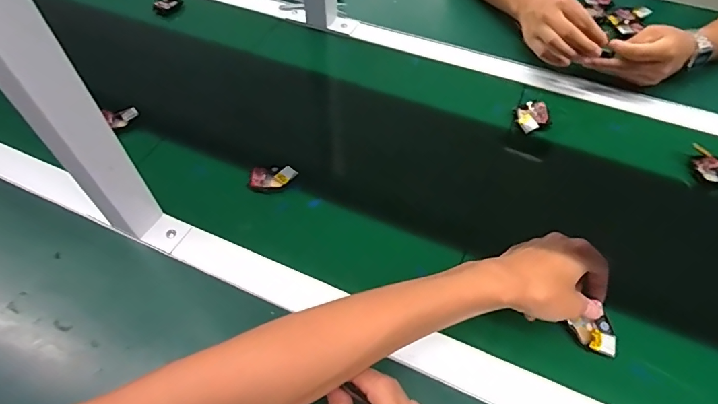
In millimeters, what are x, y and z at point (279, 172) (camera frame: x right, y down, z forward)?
(-93, -34, 520)

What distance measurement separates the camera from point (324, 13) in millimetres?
697

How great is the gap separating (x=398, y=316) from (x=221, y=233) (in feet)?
0.859

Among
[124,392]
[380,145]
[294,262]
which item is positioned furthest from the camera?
[380,145]

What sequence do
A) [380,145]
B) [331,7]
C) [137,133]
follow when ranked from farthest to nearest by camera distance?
[380,145] → [331,7] → [137,133]

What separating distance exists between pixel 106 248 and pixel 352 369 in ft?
1.063

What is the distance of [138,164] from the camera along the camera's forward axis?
1.767 feet

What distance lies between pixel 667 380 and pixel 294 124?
632 millimetres

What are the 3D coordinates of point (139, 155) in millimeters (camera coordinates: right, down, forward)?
(-269, -57, 546)

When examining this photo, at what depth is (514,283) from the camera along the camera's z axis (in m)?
0.335

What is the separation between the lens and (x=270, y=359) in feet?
0.896

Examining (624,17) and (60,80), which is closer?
(60,80)

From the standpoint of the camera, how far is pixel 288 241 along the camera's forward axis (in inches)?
18.80

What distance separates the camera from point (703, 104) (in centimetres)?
62.0

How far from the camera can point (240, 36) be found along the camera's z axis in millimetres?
735

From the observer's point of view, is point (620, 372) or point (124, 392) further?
point (620, 372)

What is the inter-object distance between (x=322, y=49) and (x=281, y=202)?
0.331 metres

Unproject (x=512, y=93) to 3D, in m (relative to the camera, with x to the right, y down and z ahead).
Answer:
(0.215, -0.153, 0.624)

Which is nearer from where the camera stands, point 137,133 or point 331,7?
point 137,133

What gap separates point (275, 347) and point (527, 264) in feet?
0.678

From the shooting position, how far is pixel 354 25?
0.719 metres

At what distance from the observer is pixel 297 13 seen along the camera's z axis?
739 millimetres

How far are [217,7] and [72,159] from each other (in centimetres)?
38.6
